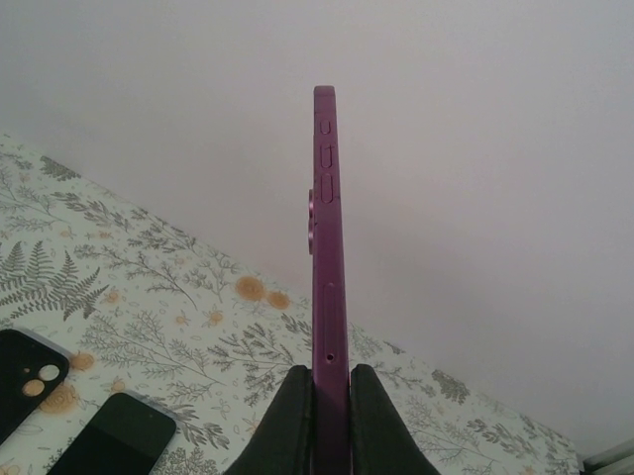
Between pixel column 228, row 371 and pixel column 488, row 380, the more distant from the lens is pixel column 488, row 380.
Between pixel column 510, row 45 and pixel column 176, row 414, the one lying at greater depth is pixel column 176, row 414.
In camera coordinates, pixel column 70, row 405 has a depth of 0.389 m.
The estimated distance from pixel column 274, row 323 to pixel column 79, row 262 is 0.238 m.
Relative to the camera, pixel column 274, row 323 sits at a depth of 0.538 m.
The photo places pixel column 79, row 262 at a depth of 0.495 m.
